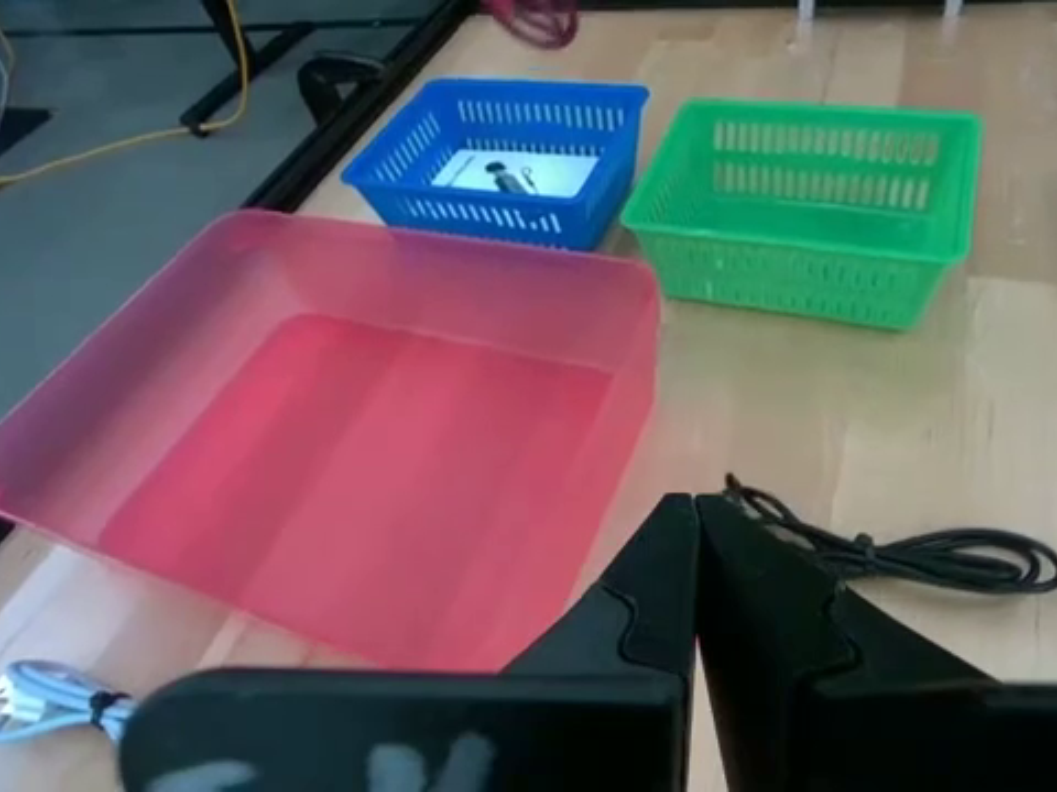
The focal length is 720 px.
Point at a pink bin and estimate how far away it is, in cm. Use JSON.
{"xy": [327, 436], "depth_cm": 35.9}
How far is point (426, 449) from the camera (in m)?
0.344
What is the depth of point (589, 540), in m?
0.292
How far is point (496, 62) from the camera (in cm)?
59.2
